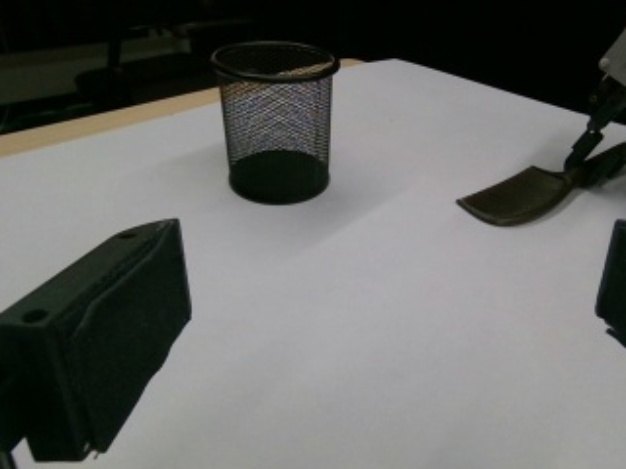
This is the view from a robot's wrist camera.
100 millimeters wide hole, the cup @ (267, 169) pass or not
yes
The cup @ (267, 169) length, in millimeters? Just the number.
129
